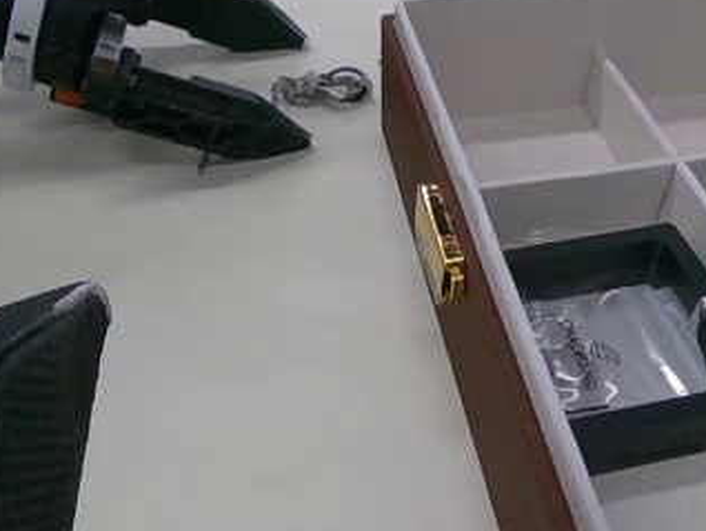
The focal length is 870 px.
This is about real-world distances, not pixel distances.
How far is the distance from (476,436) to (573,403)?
2.8 centimetres

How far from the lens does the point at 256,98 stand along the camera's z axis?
1.081ft

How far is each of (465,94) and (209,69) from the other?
12.4cm

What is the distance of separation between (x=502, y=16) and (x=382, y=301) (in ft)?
0.38

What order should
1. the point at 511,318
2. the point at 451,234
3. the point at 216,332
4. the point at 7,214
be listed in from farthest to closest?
the point at 7,214, the point at 216,332, the point at 451,234, the point at 511,318

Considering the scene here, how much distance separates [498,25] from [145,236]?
15.1cm

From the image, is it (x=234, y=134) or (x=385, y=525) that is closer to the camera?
(x=385, y=525)

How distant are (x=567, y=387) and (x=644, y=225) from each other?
81 millimetres

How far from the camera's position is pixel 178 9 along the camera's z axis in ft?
1.23

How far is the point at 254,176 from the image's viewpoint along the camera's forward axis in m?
0.33

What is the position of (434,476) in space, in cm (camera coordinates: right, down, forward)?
(2.2, 5.8, 23.9)

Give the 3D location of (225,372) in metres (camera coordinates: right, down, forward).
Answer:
(-0.040, 0.033, 0.266)

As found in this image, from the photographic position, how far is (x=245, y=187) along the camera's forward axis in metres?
0.33

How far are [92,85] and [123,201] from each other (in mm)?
44

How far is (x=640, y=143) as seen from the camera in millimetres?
305

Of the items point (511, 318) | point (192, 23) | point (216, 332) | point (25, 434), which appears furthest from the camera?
point (192, 23)

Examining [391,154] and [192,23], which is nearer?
[391,154]

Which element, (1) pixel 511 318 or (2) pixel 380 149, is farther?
(2) pixel 380 149

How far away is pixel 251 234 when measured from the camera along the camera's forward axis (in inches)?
12.19

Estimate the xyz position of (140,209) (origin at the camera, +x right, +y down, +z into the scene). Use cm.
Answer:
(-8.0, -2.1, 32.1)

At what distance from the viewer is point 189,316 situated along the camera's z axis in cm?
28.3

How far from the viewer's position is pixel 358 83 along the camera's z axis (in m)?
0.37

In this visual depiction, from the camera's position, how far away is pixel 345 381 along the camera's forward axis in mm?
263
